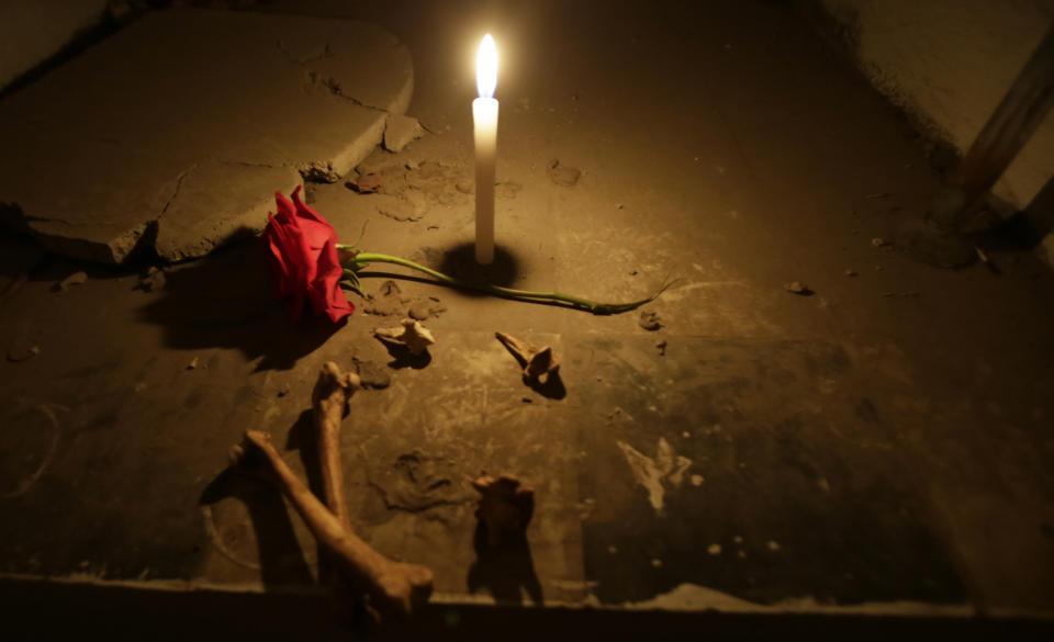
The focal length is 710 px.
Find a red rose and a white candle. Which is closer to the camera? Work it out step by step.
Red rose: at (305, 259), depth ≈ 50.4 cm
White candle: at (485, 146), depth ≈ 56.1 cm
Compare the depths: 50.4 < 56.1
Answer: red rose
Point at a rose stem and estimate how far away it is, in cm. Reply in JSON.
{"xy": [495, 288], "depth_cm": 59.9}
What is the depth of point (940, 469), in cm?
48.7
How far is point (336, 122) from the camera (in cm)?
77.0
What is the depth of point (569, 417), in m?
0.508
